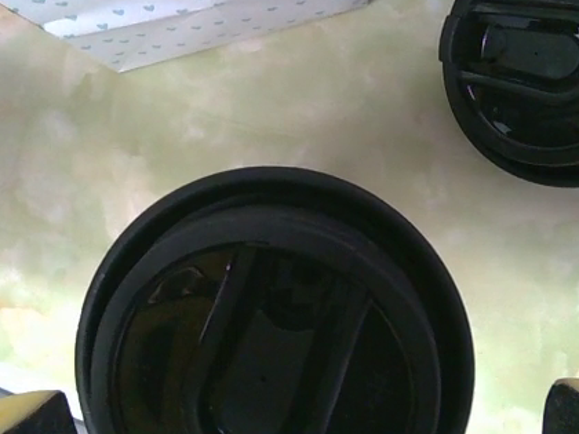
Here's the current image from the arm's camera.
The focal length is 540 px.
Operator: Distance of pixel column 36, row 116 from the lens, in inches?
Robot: 9.4 inches
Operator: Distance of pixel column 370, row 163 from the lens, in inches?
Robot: 8.8 inches
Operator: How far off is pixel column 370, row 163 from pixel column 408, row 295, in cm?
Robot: 13.1 centimeters
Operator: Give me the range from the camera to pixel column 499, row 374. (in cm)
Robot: 22.2 centimeters
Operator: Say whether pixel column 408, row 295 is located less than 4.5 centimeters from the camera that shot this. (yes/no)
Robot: no
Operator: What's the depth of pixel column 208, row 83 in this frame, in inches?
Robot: 9.0 inches
